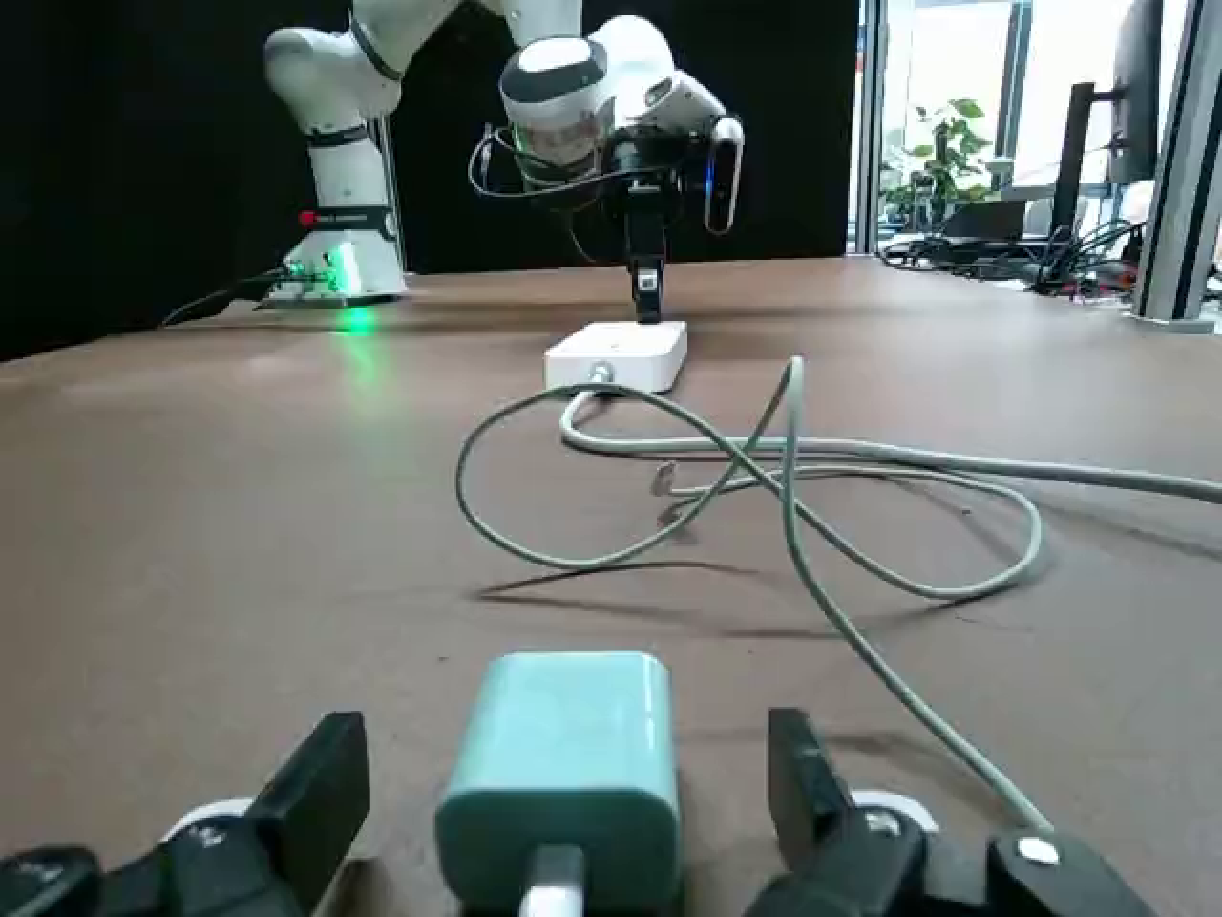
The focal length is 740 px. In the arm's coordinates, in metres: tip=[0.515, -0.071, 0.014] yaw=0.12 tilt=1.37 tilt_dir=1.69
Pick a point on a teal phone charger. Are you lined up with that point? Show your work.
Teal phone charger: pixel (562, 768)
Spot straight below the gripper: (572, 720)
Offset right in the image ≈ 0.000 m
Offset up in the image ≈ -0.024 m
Image right, in the arm's axes = (cos(yaw), sin(yaw)) = (cos(0.12), sin(0.12)) = (0.993, 0.120)
Image up, in the arm's axes = (-sin(yaw), cos(yaw)) = (-0.120, 0.993)
Move = offset right × image right + offset up × image up = 0.000 × (0.993, 0.120) + (-0.024) × (-0.120, 0.993) = (0.003, -0.024) m
Target = tip + move = (0.515, -0.071) + (0.003, -0.024) = (0.518, -0.095) m
Length of the move = √(0.003² + (-0.024)²) = 0.024 m
Lined up (within 0.02 m)? 0.024 ≥ 0.02, so no
